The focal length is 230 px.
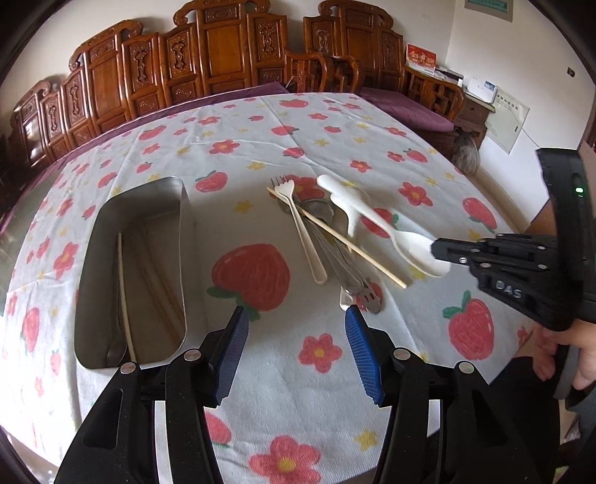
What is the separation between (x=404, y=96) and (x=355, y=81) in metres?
0.70

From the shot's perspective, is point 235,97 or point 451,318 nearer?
point 451,318

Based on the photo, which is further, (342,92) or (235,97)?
(235,97)

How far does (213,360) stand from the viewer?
81 millimetres

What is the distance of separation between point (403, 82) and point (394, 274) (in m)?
1.58

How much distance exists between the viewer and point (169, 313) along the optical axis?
0.627 ft

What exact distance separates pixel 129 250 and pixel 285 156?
27.1 cm

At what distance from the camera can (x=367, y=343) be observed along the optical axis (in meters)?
0.08

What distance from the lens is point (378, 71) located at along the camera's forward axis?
3.459ft

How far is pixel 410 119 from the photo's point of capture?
78.9cm

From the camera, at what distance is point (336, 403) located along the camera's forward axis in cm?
15.4

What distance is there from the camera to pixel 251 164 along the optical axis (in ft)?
1.09

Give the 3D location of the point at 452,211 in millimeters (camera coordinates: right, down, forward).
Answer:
(242, -65, 293)

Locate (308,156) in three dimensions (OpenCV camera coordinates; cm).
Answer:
(1.9, -15.7, 34.8)

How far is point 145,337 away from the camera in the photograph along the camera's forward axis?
174 millimetres

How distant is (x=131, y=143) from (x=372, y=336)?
2.087ft

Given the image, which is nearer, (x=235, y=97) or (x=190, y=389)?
(x=190, y=389)

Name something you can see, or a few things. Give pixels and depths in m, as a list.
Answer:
- wooden chopstick [336, 236]: 0.242 m
- steel rectangular box [134, 261]: 0.222 m
- white plastic fork [304, 231]: 0.246 m
